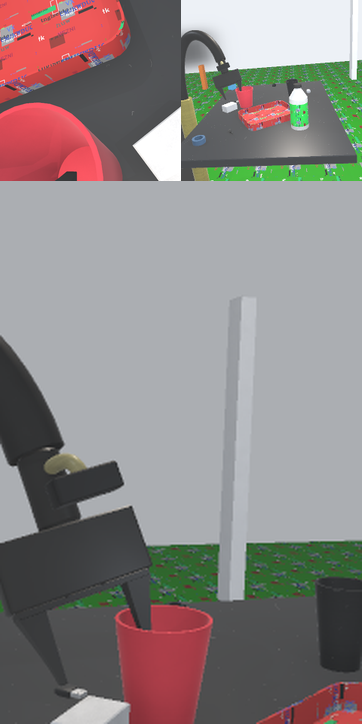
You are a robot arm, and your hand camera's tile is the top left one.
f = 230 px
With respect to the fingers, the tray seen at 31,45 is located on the left.
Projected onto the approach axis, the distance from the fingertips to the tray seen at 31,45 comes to 0.132 m.
